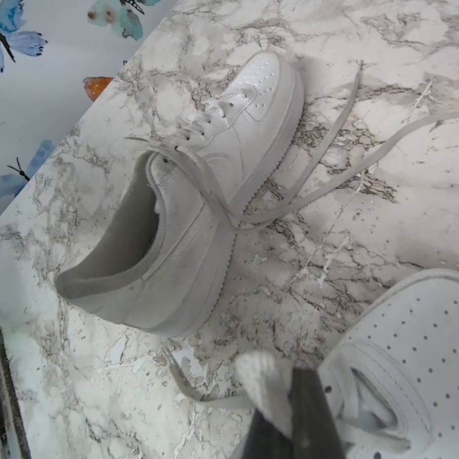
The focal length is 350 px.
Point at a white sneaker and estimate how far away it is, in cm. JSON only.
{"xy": [147, 281], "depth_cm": 24.6}
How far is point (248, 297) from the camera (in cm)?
29.8
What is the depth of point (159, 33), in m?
0.60
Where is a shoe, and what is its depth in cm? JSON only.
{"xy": [421, 373], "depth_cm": 16.6}
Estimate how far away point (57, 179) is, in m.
0.54
